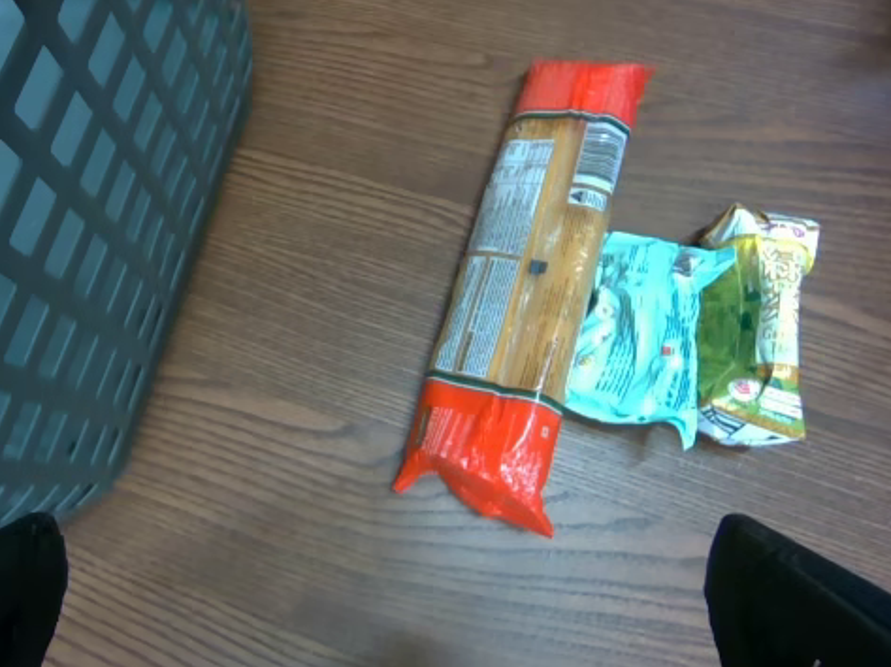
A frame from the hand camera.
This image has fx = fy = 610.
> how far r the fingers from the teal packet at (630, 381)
282 millimetres.
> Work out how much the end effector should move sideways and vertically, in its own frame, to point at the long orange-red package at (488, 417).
You'd move 61 millimetres right and 114 millimetres down.
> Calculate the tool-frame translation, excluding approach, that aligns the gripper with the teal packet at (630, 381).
It's 141 millimetres right and 101 millimetres down.
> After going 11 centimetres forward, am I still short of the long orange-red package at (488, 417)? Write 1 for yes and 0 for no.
1
